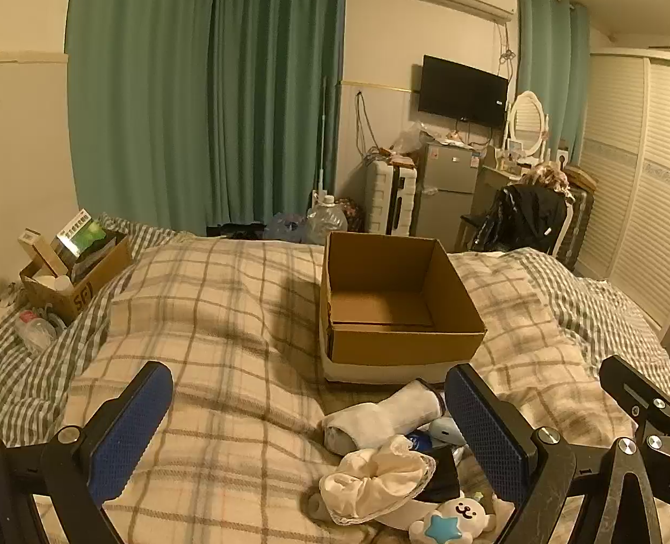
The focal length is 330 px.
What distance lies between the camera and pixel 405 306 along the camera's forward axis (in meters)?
0.551

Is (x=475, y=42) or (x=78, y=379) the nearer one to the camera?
(x=78, y=379)

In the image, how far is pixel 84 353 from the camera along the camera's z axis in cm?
34.8

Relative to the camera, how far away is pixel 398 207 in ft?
6.752

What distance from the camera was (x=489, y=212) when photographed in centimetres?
155.1

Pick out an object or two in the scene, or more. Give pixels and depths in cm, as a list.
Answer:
- cardboard box (401,312): 53.6 cm
- bed (224,312): 40.0 cm

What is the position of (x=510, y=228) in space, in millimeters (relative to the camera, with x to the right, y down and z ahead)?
(877, -211, 1469)

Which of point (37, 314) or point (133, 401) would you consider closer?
point (133, 401)

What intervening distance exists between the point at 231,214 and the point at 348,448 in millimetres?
2391

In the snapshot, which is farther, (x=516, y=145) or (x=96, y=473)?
(x=516, y=145)

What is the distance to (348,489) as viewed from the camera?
0.211m

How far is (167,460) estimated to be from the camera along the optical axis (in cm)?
21.6

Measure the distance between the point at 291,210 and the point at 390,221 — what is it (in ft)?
2.616

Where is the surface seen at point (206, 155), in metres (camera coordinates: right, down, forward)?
(-0.898, -0.827, 2.112)

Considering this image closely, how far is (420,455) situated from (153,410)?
7.84 inches

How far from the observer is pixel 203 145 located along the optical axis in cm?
202.6

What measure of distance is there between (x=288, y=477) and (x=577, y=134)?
3.313 m

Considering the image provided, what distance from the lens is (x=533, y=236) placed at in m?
1.373
